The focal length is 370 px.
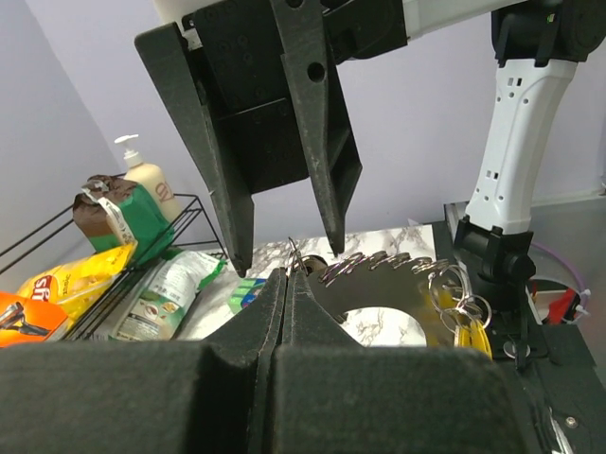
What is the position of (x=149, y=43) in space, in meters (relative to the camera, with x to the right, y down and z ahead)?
(-0.071, -0.085, 0.167)

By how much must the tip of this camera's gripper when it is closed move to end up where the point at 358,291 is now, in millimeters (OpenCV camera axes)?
(30, 9, 19)

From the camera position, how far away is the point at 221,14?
0.559 ft

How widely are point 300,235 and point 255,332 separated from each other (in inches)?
32.26

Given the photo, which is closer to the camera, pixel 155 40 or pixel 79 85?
pixel 155 40

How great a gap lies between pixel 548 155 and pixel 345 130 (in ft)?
2.162

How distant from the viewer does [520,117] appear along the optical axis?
0.394 metres

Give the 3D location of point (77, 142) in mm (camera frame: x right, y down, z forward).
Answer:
(-495, -193, 795)

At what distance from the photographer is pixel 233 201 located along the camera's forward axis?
0.558ft

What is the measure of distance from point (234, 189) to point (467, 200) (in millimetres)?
718

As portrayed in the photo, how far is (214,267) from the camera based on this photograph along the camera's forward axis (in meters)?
0.731

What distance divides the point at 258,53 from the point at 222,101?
0.098 ft

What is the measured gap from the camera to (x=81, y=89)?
81.0 cm

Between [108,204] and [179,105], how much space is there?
1.608ft

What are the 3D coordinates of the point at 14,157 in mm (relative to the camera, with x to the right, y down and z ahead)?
(-530, -135, 668)

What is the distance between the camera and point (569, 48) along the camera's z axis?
354mm

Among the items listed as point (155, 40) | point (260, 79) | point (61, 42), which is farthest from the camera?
point (61, 42)

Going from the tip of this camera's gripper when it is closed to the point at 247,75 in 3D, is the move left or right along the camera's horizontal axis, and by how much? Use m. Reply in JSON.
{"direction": "left", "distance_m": 0.023}

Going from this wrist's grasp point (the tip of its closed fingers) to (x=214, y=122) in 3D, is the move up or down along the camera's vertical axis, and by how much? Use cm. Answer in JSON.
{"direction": "up", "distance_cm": 7.1}

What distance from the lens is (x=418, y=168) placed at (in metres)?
0.769

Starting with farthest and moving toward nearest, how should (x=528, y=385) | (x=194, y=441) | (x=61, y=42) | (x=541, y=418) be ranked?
(x=61, y=42) → (x=528, y=385) → (x=541, y=418) → (x=194, y=441)

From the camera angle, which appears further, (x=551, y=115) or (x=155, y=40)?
(x=551, y=115)

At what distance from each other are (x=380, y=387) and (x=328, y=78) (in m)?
0.161

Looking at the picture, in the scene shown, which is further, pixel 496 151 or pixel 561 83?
pixel 496 151

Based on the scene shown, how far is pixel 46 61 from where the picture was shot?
74.9 centimetres

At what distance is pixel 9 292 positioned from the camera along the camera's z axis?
2.078 feet

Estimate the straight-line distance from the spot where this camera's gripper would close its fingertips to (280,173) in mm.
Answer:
89
